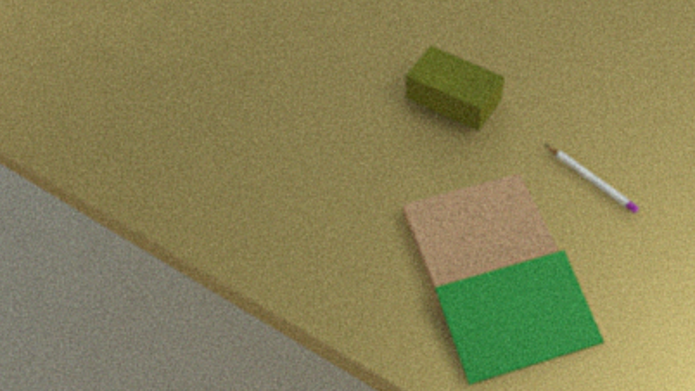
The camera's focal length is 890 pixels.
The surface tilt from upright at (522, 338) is 81 degrees.
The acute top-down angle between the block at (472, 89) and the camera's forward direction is 52 degrees.
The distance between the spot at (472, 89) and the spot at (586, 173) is 13.0 cm.
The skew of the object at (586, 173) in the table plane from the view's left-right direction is 48 degrees.
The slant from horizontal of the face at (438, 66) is 0 degrees.
